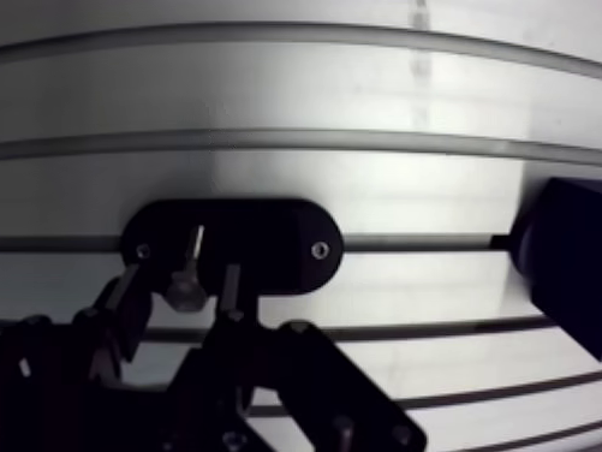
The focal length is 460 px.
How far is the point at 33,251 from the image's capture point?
0.696ft

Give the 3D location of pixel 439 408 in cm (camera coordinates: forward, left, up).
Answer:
(25.8, -8.6, -11.1)

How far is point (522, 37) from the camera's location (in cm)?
20.3

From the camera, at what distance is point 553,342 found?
25.4 centimetres

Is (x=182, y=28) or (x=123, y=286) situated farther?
(x=182, y=28)

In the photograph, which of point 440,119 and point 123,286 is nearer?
point 123,286

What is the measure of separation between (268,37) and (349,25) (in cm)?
3.8

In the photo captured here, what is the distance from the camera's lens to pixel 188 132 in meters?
0.209

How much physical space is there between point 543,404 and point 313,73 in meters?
0.258

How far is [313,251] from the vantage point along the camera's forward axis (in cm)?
21.0

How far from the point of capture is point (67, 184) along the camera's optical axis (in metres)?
0.203

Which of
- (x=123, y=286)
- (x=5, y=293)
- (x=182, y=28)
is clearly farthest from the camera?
(x=5, y=293)

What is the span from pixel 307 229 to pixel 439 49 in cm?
10.8

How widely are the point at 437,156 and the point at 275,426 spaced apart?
6.80 inches

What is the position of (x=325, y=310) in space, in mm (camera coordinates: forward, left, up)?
(233, -12, -43)

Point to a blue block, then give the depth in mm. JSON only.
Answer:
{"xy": [596, 283], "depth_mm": 184}

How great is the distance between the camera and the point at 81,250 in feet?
0.710

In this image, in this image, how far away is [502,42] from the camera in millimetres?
205
